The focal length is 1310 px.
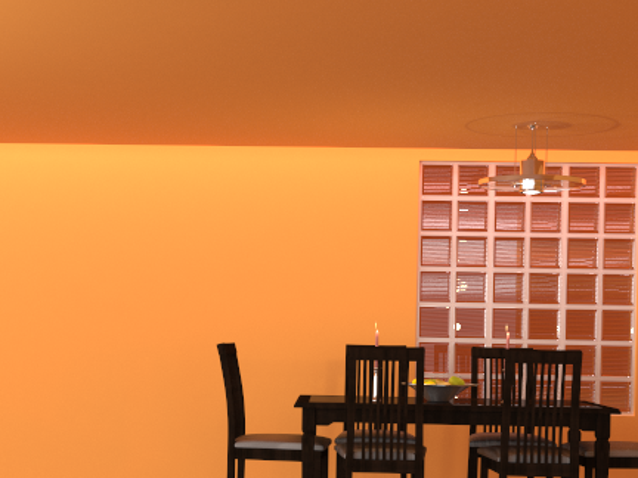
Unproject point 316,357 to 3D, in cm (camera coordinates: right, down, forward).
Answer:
(-1, 59, 650)

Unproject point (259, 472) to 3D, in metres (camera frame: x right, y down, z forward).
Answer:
(-0.30, 1.17, 6.45)

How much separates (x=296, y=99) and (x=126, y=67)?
0.78 metres

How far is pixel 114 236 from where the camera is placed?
6553 millimetres

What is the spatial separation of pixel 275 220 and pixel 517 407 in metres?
2.06

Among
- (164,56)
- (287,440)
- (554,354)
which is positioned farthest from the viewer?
(287,440)

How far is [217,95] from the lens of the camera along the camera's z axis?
4.88 metres

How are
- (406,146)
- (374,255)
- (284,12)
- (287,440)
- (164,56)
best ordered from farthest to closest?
(374,255), (406,146), (287,440), (164,56), (284,12)

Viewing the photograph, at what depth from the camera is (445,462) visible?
6453mm

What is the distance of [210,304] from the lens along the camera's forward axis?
6.52m

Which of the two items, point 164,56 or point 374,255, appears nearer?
point 164,56

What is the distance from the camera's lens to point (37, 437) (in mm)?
6480

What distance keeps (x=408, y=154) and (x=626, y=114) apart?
159 cm

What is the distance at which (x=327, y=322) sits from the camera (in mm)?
6510

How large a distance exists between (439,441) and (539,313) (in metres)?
0.81

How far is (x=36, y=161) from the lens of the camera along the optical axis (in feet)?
21.6

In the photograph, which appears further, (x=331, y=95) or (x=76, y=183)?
(x=76, y=183)

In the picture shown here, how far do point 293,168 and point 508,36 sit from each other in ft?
9.09

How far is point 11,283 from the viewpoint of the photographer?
6.54 metres

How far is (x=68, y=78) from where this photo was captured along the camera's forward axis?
4.61 metres

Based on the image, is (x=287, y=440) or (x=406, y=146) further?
(x=406, y=146)

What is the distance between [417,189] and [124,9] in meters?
3.12

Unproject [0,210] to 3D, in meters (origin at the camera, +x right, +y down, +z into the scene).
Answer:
(-1.60, -0.14, 6.57)
